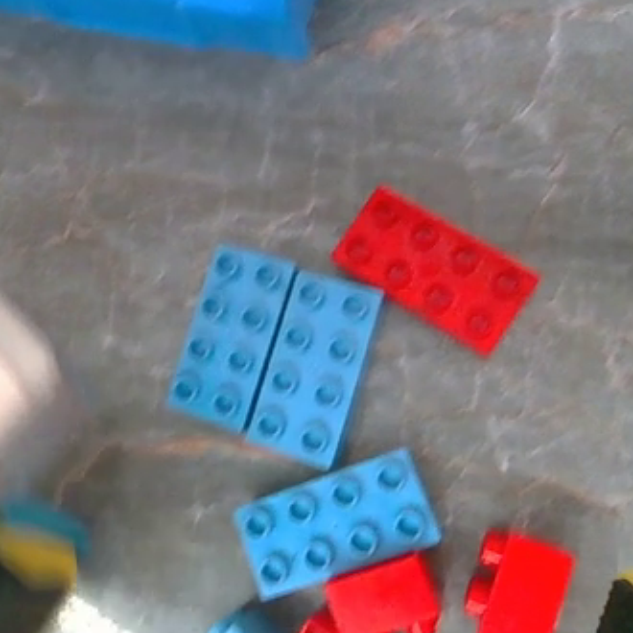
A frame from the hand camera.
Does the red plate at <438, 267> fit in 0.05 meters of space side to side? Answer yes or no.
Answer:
yes
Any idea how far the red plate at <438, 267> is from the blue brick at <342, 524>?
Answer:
0.093 meters
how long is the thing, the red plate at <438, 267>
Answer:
0.063 meters
